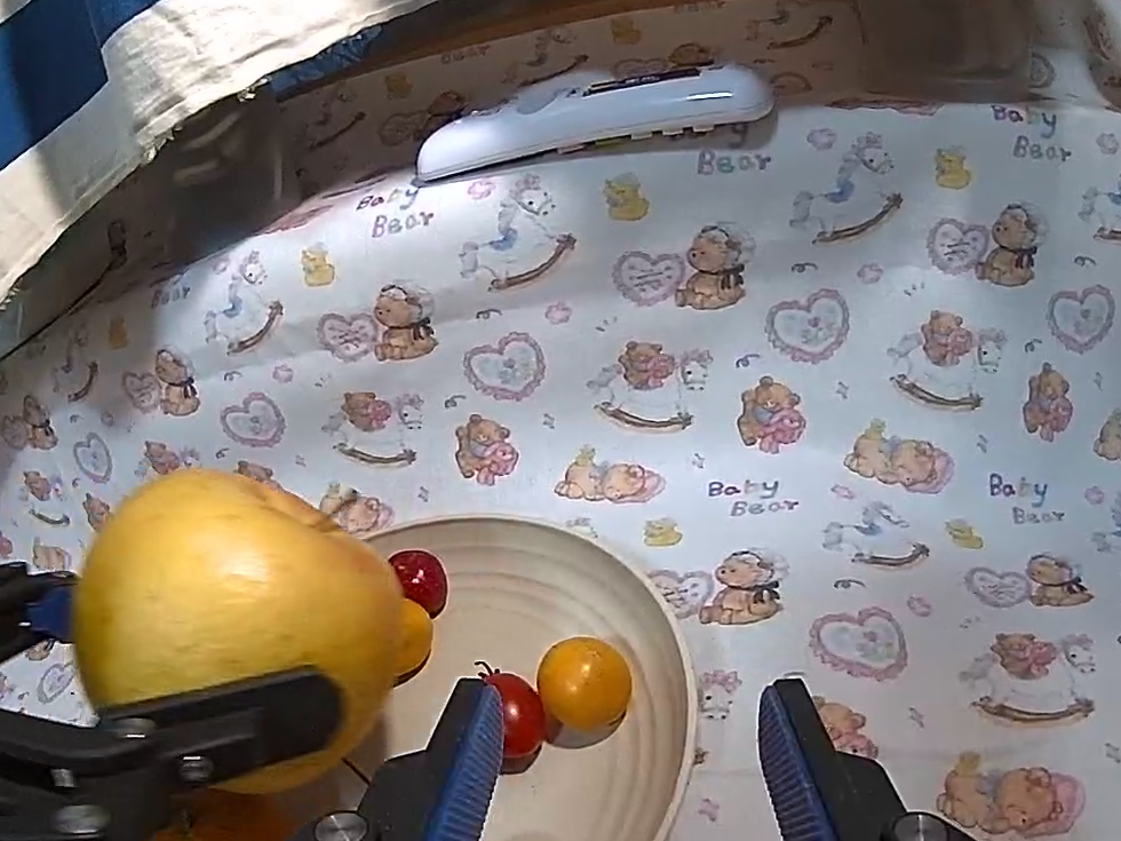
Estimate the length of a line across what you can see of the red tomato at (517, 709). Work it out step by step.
Actual size ~ 2.7 cm
Edges: (509, 673), (529, 760)
Size in pixels = sqrt((529 - 509)**2 + (760 - 673)**2) = 89 px
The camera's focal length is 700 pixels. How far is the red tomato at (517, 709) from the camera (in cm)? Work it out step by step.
Depth = focal length * actual size / size in pixels = 700 * 2.7 / 89 = 21.2 cm
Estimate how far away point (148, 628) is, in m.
0.12
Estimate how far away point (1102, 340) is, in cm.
26.3
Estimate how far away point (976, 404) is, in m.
0.28
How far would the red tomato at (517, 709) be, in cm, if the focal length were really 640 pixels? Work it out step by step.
Depth = focal length * actual size / size in pixels = 640 * 2.7 / 89 = 19.4 cm
